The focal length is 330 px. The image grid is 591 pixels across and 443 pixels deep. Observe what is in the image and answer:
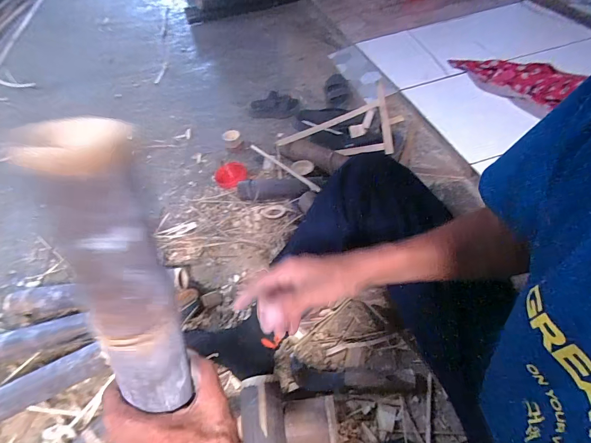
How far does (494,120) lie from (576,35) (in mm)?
523

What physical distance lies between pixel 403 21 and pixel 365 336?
1.34m

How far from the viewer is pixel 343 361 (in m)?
0.68

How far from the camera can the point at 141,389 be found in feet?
0.93

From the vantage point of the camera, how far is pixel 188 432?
0.31 meters

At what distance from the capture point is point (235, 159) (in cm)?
107.8

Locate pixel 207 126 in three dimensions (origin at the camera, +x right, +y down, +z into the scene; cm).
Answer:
(-32.2, -34.8, 122.1)

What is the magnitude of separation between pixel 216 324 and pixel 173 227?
1.029 ft

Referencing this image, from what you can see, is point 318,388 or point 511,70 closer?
point 318,388

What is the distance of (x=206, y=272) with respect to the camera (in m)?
0.85

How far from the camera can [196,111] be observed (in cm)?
126.6

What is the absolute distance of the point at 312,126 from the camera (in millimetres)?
1063

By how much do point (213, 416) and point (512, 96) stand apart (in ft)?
3.87

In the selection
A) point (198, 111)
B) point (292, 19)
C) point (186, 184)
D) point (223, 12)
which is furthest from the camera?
point (223, 12)

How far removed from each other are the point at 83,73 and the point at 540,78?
5.823 ft

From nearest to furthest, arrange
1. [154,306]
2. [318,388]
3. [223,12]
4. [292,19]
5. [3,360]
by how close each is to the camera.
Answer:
[154,306]
[318,388]
[3,360]
[292,19]
[223,12]

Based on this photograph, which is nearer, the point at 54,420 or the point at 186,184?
the point at 54,420

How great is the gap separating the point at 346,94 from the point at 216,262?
2.380 ft

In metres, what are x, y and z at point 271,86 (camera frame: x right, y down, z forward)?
(-0.092, -0.526, 1.295)

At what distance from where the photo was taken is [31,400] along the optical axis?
25.66 inches

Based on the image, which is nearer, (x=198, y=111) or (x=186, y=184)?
(x=186, y=184)

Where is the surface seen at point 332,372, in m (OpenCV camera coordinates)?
(0.075, 0.304, 0.667)

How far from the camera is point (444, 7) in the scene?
4.752 ft
